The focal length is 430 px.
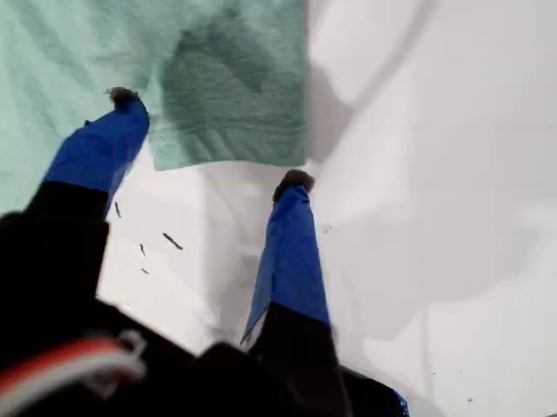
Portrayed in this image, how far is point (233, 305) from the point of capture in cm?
29.4

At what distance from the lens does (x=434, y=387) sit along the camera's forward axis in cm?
23.9

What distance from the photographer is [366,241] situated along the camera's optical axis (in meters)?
0.216

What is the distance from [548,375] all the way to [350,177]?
14.2 centimetres

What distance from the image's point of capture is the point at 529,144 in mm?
177

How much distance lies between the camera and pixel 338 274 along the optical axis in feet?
0.749

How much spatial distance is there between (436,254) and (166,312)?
19.8 cm

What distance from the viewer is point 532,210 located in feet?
0.615

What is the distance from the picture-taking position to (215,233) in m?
0.267

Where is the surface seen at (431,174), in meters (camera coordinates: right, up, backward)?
(0.070, 0.016, -0.194)

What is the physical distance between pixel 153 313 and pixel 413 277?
0.640 feet

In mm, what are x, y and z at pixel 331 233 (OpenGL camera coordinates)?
(29, -13, -222)

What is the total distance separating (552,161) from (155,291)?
0.251m

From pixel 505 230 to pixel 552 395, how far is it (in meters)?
0.098

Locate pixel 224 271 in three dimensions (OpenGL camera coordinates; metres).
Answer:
(-0.034, -0.042, -0.281)

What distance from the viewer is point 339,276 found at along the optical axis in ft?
0.749

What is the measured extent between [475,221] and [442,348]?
0.246 ft

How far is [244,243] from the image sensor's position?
0.265 meters
